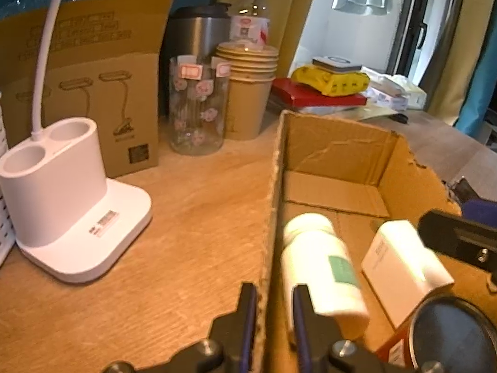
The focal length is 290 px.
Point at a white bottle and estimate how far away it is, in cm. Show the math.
Position in the image: (314, 258)
Endpoints: (283, 281), (355, 273)
Apparent span = √((355 - 283)² + (281 - 273)²) = 72 px
Physical span ≈ 4.0 cm
Distance from the camera = focal length · physical span / apparent span = 290 · 4.0 / 72 = 16.1 cm
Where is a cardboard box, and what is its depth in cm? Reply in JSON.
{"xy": [102, 71], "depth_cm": 18.6}
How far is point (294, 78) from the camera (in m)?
0.47
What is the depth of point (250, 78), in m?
0.29
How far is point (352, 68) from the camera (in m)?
0.44
